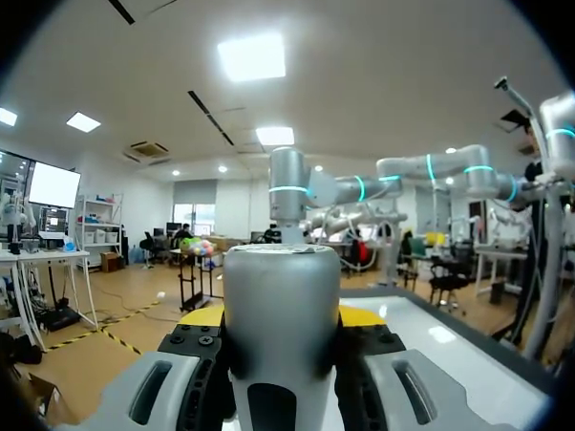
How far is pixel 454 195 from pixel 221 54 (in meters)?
5.680

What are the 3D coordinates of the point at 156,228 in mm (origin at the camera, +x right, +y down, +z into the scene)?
(-3666, 356, 4797)

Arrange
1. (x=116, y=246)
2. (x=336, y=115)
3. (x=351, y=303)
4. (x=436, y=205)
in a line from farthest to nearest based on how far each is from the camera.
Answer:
(x=436, y=205) > (x=116, y=246) > (x=336, y=115) > (x=351, y=303)

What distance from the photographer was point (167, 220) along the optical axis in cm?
526.7

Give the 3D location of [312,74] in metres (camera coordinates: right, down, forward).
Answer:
(0.275, -1.524, 1.781)

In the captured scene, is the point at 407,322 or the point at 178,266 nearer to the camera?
the point at 407,322

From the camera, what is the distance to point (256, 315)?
2.66 inches

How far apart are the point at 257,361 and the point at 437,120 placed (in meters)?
3.460

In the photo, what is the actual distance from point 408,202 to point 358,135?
2.648 m

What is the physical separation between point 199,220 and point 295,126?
350.3 centimetres

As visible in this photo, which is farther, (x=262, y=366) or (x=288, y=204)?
(x=288, y=204)

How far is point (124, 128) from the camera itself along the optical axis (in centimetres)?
228.0

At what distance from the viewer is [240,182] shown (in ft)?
16.561

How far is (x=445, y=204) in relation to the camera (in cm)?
399.2

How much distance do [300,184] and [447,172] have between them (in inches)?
22.18

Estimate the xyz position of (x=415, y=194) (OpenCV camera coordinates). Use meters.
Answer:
(3.376, -0.573, 4.586)

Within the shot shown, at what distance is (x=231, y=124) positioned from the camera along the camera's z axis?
9.347 feet

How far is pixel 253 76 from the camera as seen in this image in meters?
1.741

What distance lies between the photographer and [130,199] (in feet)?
12.945

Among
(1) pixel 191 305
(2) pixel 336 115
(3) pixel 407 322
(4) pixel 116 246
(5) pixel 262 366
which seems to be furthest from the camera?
(4) pixel 116 246

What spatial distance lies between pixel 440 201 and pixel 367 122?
314.6 centimetres

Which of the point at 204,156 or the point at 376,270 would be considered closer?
the point at 204,156

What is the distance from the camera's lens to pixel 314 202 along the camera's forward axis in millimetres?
546
